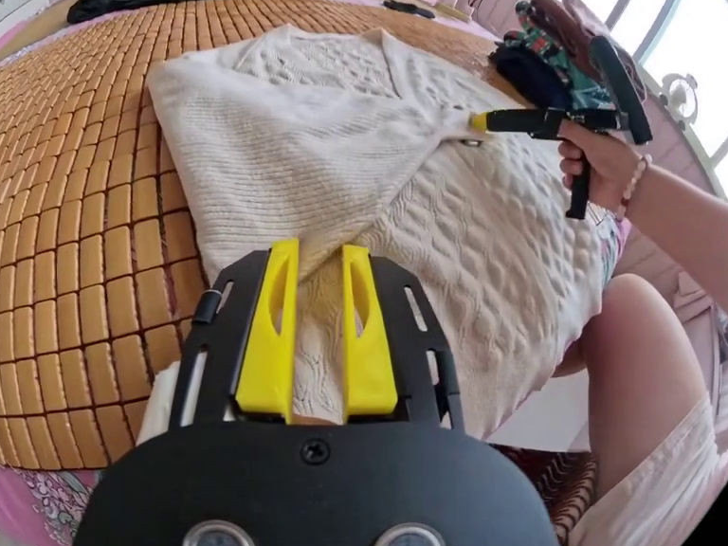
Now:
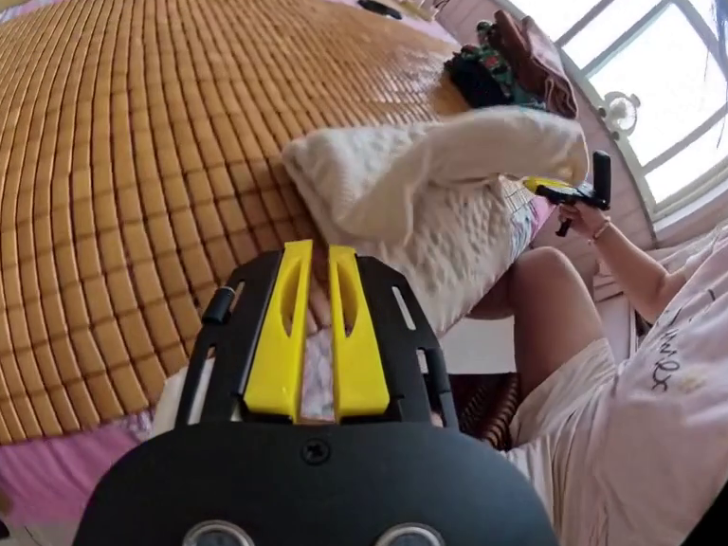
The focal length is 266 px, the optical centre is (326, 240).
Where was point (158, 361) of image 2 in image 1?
[48, 428]
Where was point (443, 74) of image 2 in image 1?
[488, 67]
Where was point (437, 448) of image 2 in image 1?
on the gripper
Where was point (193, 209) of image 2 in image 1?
[106, 240]
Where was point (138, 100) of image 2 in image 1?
[95, 117]
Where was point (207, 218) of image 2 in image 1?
[118, 253]
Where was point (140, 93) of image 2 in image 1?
[99, 110]
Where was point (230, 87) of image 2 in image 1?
hidden
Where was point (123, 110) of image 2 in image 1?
[77, 130]
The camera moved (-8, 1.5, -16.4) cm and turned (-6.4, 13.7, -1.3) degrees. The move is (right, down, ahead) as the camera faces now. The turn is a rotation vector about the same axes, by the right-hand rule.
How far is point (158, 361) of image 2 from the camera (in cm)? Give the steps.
Same point in image 1: (48, 428)
Lens distortion: too large to triangulate
Depth ≈ 22.9 cm
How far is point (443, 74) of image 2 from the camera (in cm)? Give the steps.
Same point in image 1: (488, 67)
Lens distortion: too large to triangulate
Depth ≈ 92.4 cm
